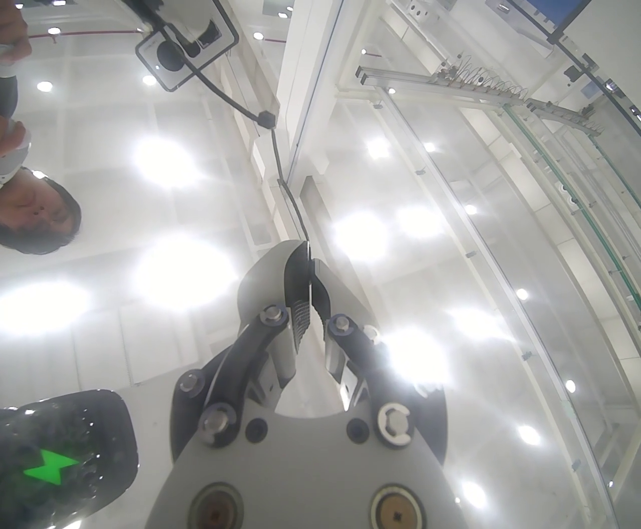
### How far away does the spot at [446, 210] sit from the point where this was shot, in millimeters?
3956 millimeters

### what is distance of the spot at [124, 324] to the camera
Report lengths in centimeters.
377.9 centimeters

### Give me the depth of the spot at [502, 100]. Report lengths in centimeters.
470.3 centimeters

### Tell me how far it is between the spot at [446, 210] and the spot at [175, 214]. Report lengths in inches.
199.8 inches

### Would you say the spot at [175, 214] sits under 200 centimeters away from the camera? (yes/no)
no

